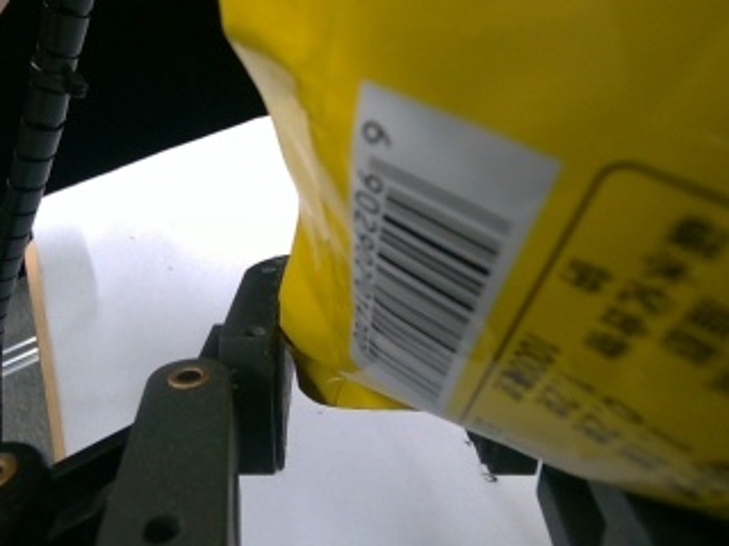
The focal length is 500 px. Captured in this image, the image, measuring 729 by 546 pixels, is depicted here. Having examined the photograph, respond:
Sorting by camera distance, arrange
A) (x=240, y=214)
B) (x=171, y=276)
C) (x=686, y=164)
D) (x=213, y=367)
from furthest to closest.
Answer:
(x=240, y=214) > (x=171, y=276) > (x=213, y=367) > (x=686, y=164)

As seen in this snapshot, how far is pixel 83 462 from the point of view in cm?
6.6

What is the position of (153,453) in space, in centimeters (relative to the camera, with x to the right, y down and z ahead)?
(-2.5, 2.2, 5.7)

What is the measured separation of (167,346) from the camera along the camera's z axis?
0.236 m

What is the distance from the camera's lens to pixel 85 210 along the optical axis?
0.319 metres

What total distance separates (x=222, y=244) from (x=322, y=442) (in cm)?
13.8

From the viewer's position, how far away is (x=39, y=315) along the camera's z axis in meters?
0.259

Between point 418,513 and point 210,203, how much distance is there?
22.1 centimetres

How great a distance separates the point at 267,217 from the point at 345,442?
151 millimetres

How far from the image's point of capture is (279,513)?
18.1cm

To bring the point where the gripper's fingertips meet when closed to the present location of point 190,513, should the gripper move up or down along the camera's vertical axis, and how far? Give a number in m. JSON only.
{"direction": "down", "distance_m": 0.019}

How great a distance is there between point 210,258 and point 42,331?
96 millimetres

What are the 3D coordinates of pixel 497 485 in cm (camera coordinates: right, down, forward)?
(4.8, 7.7, 18.3)

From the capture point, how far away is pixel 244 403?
0.262 ft

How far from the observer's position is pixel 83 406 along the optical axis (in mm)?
217

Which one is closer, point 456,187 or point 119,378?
point 456,187

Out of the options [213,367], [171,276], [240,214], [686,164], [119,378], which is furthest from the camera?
[240,214]

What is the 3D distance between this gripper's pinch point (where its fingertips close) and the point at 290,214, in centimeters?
19.4

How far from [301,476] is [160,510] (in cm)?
14.9

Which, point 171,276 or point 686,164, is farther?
point 171,276

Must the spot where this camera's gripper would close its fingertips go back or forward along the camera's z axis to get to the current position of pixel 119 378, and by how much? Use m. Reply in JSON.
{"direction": "forward", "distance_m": 0.113}

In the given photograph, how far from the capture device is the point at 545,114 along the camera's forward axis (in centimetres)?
3.6

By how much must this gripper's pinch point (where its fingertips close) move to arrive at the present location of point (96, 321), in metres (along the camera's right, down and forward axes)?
(-0.142, 0.020, 0.139)

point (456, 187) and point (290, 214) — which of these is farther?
point (290, 214)

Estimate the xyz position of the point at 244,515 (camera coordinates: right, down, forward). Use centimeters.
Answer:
(-4.5, 9.0, 18.1)

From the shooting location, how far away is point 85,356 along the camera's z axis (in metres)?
0.236

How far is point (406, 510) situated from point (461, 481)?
0.075 feet
